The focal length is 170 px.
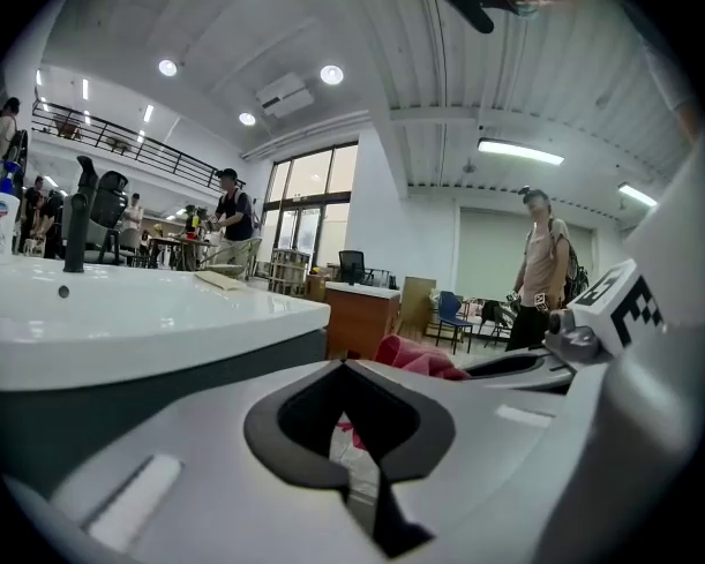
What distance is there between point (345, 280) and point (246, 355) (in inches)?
111.60

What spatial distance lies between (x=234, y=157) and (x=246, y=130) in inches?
42.27

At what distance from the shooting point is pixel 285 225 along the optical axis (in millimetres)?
4899

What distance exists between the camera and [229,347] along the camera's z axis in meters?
0.115

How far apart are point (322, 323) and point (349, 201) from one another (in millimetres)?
4446

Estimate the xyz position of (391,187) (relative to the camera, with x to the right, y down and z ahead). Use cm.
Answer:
(88.2, -206.9, 350.0)

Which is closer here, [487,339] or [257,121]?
[487,339]

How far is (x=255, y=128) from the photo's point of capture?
427.7 centimetres

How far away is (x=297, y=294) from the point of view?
3301mm

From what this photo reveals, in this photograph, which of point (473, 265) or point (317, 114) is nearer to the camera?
point (473, 265)

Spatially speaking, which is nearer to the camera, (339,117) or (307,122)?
(339,117)

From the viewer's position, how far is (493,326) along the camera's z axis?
9.208 feet

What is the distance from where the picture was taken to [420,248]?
3.317 m

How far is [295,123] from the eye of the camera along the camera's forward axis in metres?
4.225

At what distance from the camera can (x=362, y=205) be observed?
3720 mm

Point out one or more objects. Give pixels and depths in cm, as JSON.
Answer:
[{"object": "pink towel", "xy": [422, 356], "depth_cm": 12.4}]

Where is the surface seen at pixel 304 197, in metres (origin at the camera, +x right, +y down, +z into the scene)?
(-1.387, -2.448, 4.612)

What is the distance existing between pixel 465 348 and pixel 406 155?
3.132 m
